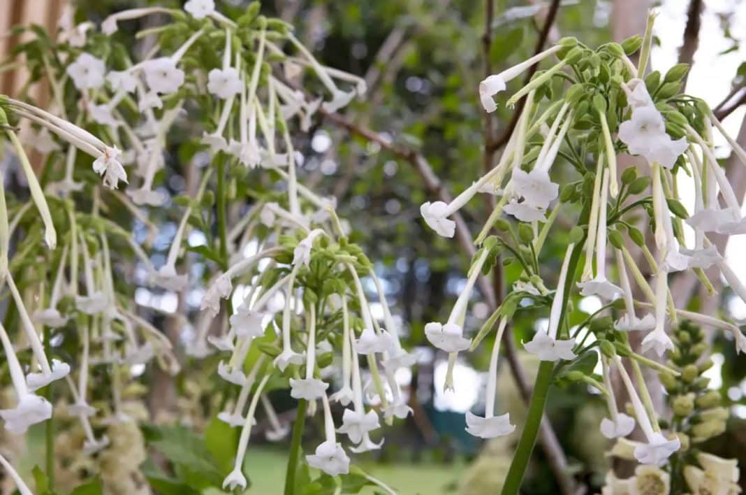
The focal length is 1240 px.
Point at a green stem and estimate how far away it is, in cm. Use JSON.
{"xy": [48, 424], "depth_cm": 111.2}
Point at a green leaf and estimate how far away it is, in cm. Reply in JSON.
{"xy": [187, 452], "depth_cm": 109.4}
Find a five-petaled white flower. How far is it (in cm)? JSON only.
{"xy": [650, 138], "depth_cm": 75.5}
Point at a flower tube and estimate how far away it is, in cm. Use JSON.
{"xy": [490, 419], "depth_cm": 80.3}
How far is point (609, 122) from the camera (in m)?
0.825
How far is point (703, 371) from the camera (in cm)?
115.9
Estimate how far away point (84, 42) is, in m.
1.247
